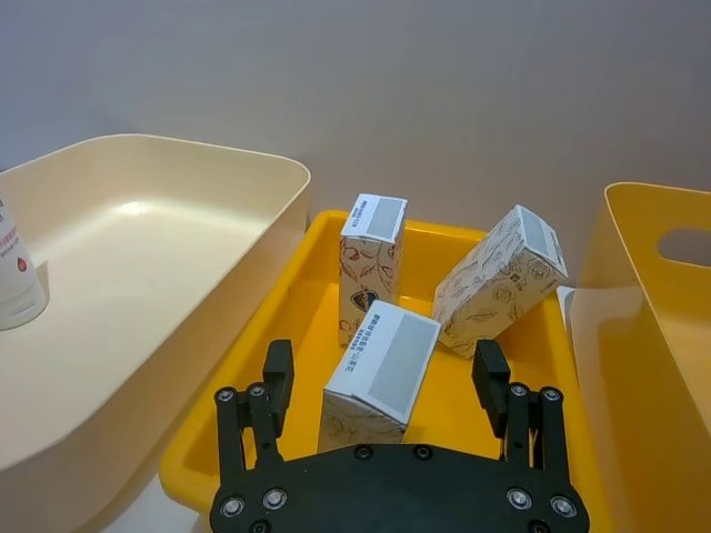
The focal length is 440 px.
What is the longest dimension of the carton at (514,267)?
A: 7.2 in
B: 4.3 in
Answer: B
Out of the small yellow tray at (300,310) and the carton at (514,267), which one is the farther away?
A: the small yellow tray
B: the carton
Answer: A
